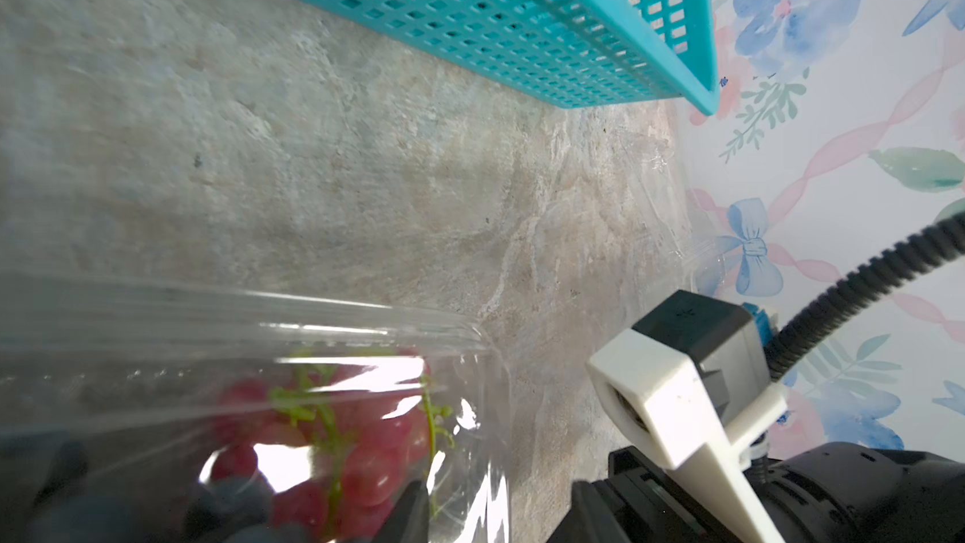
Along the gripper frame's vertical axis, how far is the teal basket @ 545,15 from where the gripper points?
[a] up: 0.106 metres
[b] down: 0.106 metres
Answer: a
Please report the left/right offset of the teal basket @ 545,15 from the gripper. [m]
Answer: Right: 0.018 metres
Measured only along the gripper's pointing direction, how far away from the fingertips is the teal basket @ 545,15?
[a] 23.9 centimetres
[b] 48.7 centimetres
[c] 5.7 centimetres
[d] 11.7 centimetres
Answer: d
